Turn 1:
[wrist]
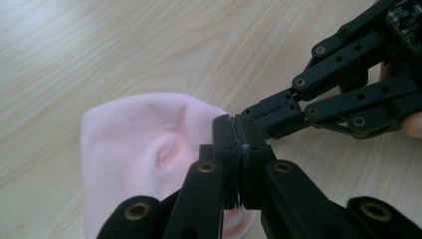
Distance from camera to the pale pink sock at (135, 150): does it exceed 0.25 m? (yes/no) No
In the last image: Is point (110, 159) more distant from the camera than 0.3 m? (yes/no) No
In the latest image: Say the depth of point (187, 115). 0.140 m
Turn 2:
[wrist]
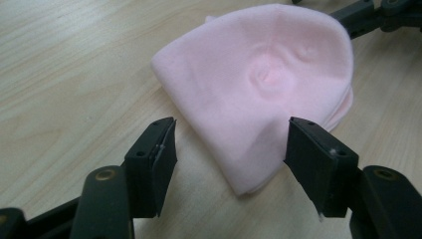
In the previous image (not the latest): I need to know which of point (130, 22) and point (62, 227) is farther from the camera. Point (130, 22)
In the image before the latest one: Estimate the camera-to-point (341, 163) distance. 0.163 m
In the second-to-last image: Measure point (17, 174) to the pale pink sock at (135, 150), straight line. 0.071 m
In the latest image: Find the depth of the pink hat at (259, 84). 0.120 m
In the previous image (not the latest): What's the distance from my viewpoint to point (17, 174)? 0.129 m
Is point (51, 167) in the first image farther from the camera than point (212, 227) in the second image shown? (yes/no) Yes
